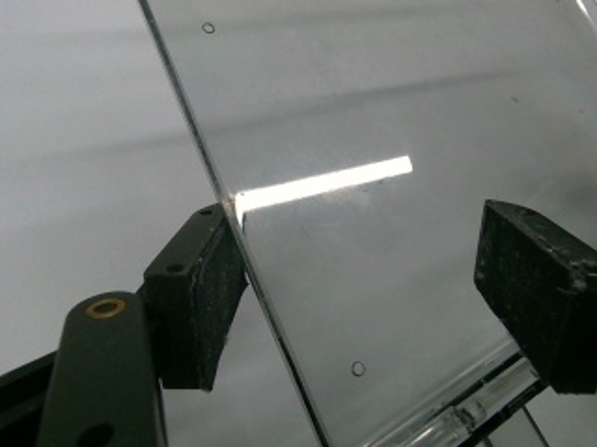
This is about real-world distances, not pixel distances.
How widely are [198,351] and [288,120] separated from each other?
0.377ft

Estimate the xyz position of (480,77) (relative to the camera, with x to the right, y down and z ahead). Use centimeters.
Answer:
(9.8, -7.9, 21.2)

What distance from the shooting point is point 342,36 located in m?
0.20

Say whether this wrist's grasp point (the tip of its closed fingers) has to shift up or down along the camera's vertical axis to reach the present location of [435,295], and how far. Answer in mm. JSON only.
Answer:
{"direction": "down", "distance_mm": 24}

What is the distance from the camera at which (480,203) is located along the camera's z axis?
175 millimetres

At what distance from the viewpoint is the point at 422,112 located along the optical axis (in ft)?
0.61

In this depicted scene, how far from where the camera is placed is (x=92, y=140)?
143 millimetres

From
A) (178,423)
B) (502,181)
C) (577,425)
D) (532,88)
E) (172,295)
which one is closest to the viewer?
(172,295)

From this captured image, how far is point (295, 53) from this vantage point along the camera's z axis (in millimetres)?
182

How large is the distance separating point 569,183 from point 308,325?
16.4cm

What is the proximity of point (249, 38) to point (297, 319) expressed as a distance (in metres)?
0.13

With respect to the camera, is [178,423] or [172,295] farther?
[178,423]

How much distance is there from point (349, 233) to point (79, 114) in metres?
0.10

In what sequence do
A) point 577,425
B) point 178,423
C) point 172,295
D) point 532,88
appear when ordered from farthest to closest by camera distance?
1. point 532,88
2. point 577,425
3. point 178,423
4. point 172,295

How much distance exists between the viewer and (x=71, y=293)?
0.12 meters

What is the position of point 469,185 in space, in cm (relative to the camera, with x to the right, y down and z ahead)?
(7.6, -1.7, 17.7)

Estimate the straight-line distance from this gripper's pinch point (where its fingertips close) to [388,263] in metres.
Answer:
0.04

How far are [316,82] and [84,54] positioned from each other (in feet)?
0.30

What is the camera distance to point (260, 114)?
0.531ft

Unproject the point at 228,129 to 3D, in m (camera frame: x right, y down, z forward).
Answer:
(-0.026, -0.035, 0.153)

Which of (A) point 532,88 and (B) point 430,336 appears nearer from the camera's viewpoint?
(B) point 430,336

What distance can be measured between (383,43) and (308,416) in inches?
6.91

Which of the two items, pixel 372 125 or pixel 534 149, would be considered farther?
pixel 534 149

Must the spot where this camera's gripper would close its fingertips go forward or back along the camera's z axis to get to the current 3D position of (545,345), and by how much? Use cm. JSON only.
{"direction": "back", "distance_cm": 4.2}

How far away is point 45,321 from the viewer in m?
0.12

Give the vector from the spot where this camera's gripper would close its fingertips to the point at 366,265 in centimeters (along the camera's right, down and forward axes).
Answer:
(0.8, 1.3, 2.9)

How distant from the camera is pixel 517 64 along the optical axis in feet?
0.75
